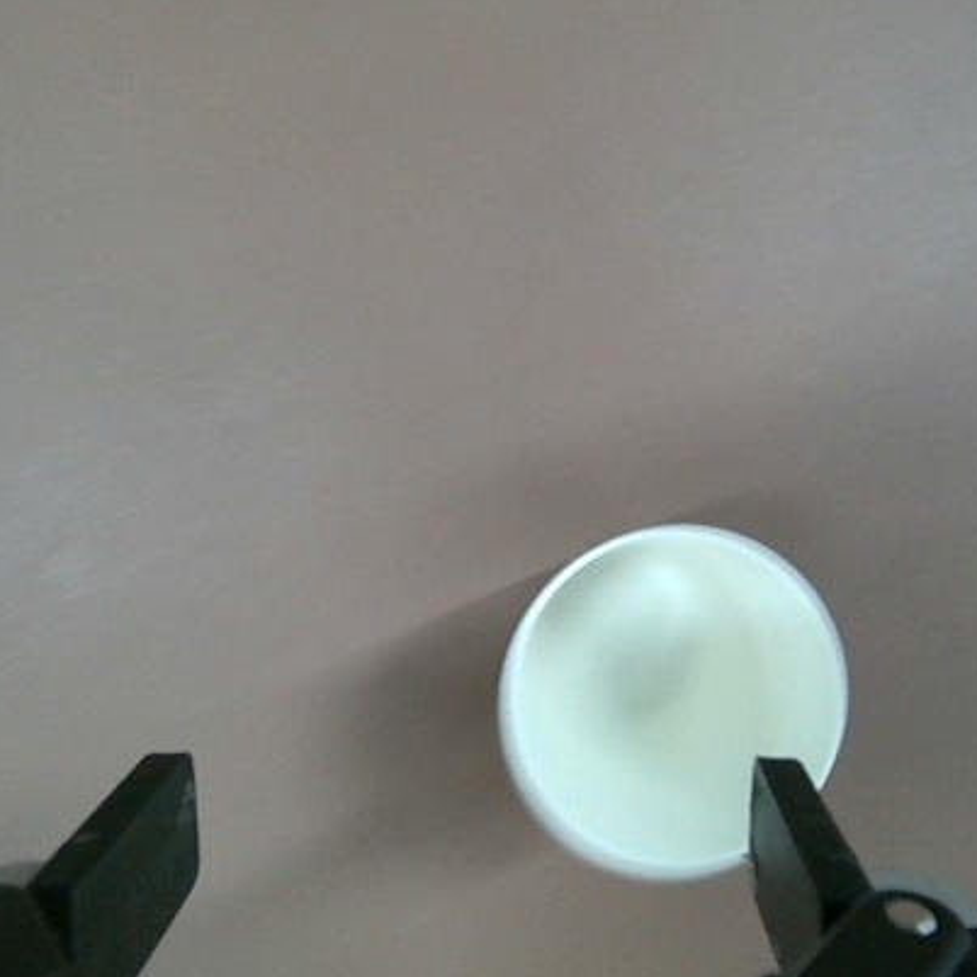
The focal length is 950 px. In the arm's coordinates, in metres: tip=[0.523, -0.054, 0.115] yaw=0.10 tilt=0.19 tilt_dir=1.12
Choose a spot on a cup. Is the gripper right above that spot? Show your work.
Cup: at (679, 654)
Going straight down, the gripper lands at: (459, 689)
Offset right in the picture ~ 0.066 m
Offset up in the picture ~ 0.010 m
Picture right, in the arm's axes = (cos(yaw), sin(yaw)) = (cos(0.10), sin(0.10)) = (0.995, 0.100)
Picture up, in the arm's axes = (-sin(yaw), cos(yaw)) = (-0.100, 0.995)
Move = offset right * picture right + offset up * picture up = 0.066 * (0.995, 0.100) + 0.010 * (-0.100, 0.995) = (0.065, 0.017) m
New position = tip + move = (0.523, -0.054) + (0.065, 0.017) = (0.588, -0.037) m
Distance to move = sqrt(0.065**2 + 0.017**2) = 0.067 m
Lined up (within 0.02 m)? 0.067 >= 0.02, so no
